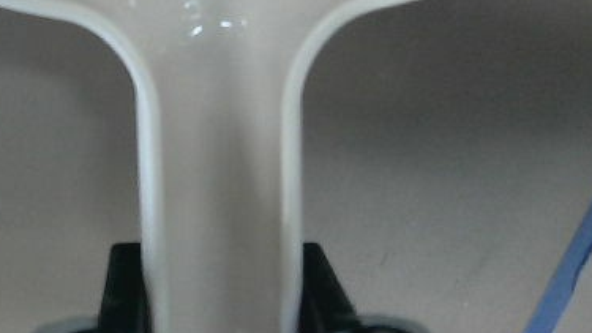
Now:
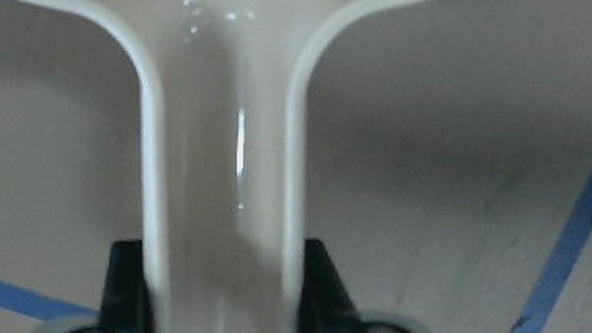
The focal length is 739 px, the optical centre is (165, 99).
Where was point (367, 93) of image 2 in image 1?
[322, 191]
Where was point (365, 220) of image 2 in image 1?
hidden
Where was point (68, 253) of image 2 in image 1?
out of view
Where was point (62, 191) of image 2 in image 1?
[6, 313]
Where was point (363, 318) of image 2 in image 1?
on the gripper
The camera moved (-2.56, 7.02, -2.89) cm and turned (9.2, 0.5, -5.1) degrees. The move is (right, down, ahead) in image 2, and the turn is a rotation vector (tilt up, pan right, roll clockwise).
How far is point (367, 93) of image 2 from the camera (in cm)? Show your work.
Match in image 1: (322, 191)
Lens distortion: small
With the camera's turn undone = (322, 191) rotated by (-9.2, -0.5, 5.1) degrees = (306, 329)
Parallax in y = 329 − 93 = 236 px
Pixels from centre = 329 − 99 = 230 px
Depth = (focal length × move down − pixels from centre × move ahead) / parallax = (739 × 7.02 − 230 × (-2.89)) / 236 = (5187.78 − (-664.7)) / 236 = 5852.48 / 236 = 24.8 cm
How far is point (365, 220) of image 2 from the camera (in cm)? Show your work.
Match in image 1: hidden, so can't triangulate
Depth by eye ≈ 25.7 cm
